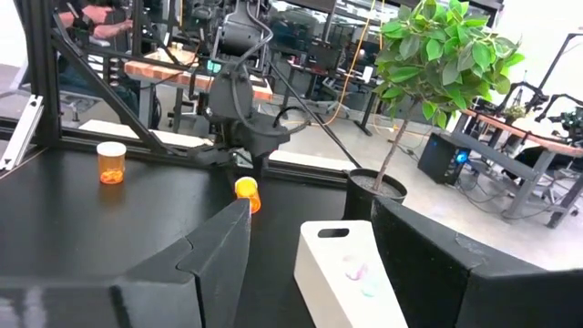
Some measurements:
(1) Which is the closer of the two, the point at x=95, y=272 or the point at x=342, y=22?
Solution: the point at x=95, y=272
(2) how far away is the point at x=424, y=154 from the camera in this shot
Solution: about 11.2 feet
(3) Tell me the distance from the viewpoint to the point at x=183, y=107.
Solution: about 7.9 feet
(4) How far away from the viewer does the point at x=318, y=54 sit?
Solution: about 13.1 feet
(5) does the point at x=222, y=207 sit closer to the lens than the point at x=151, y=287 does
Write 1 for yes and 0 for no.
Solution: 0
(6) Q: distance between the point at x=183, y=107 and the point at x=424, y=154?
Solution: about 8.7 feet
